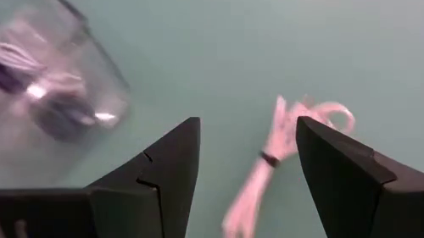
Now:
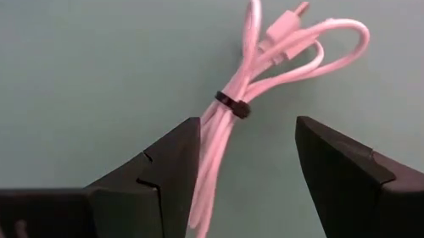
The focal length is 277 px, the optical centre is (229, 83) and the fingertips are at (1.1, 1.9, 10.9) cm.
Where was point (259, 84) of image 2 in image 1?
[284, 147]
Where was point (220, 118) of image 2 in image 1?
[259, 167]
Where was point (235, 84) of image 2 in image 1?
[269, 145]
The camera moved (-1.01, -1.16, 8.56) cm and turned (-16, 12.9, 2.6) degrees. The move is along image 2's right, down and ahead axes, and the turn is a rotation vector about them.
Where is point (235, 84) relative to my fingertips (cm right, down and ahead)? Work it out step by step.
Match in image 1: (269, 145)
Lens distortion: too large to triangulate
Depth by eye ~ 10.7 cm
Right of the camera = (x - centre x) * depth / focal length = (235 - 229) * 10.7 / 277 = 0.2 cm
Down from the camera = (y - centre y) * depth / focal length = (84 - 83) * 10.7 / 277 = 0.0 cm
Offset = (right, down, depth) - fingertips = (0.2, 0.0, 10.7) - (1.1, 1.9, 10.9) = (-0.9, -1.9, -0.2) cm
Would closing now pinch that exact spot? maybe
